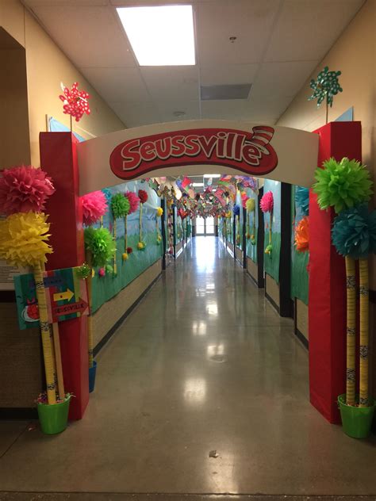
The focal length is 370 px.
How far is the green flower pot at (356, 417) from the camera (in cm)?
255.3
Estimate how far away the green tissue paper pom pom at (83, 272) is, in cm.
279.1
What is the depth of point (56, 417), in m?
2.688
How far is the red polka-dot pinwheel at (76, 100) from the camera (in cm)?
285.1
